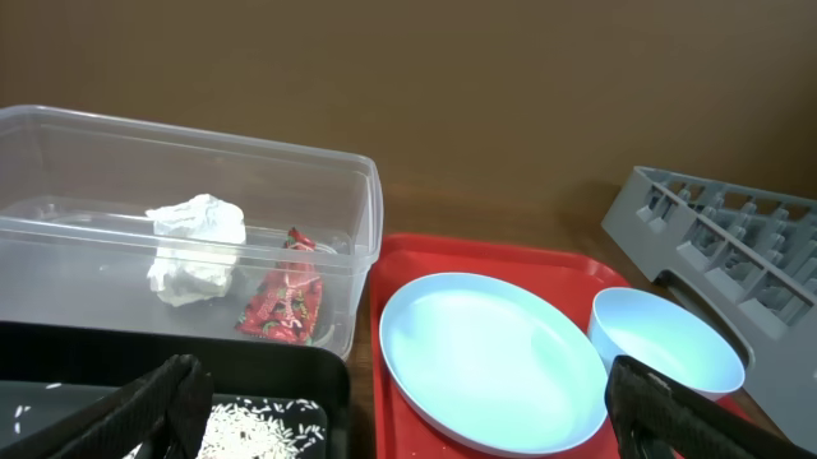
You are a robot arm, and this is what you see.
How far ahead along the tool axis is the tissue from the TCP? 201 millimeters
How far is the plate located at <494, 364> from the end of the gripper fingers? 267 millimeters
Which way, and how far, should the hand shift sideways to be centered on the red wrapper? 101 millimeters to the left
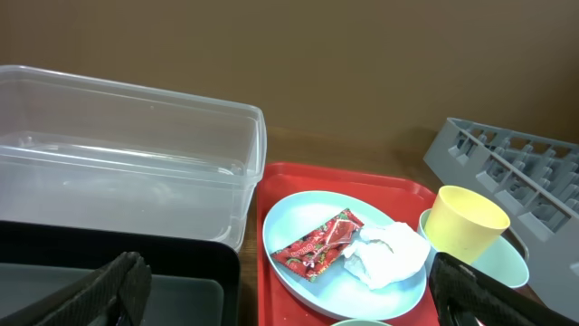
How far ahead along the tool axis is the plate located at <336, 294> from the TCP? 133 millimeters
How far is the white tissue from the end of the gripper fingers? 241 millimeters
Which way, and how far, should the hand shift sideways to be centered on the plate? 47 millimeters to the right
